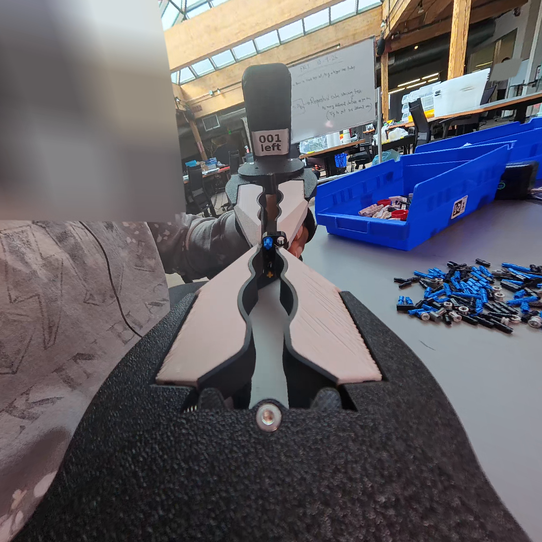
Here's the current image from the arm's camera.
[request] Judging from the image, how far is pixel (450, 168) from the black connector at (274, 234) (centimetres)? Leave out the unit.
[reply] 54.6
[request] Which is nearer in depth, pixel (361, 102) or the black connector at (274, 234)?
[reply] black connector at (274, 234)
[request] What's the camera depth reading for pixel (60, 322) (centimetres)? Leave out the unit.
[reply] 21.2
